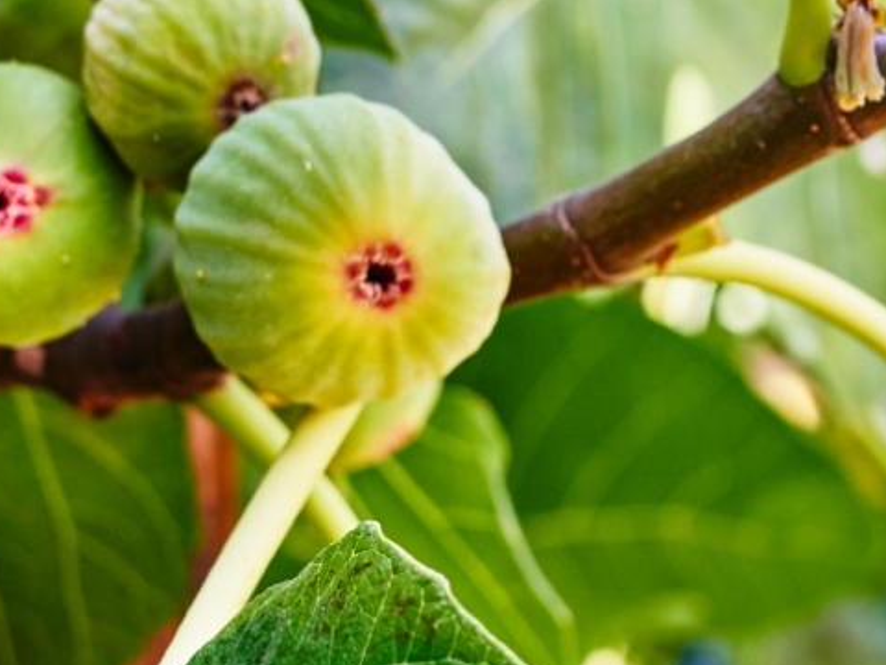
Checking: how far is the pale green stalk near (215, 614) from my camera right now? Answer in a sentence.
Answer: The pale green stalk near (215, 614) appears at a camera distance of 0.325 meters.
Checking: how far is the large green leaf near (670, 481) from my camera right now? Answer in a sentence.
Answer: The large green leaf near (670, 481) appears at a camera distance of 0.551 meters.
